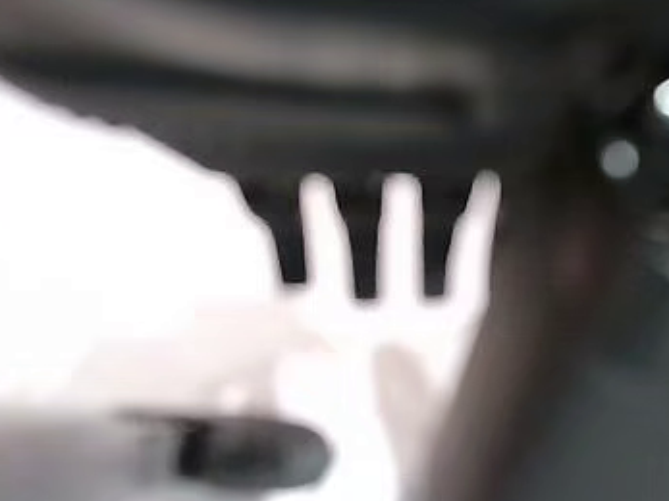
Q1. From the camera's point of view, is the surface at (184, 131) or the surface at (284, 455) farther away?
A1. the surface at (284, 455)

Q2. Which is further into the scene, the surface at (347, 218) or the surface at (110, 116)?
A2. the surface at (347, 218)

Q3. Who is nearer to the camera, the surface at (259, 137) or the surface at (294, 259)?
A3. the surface at (259, 137)

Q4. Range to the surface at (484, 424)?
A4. 2.5 inches

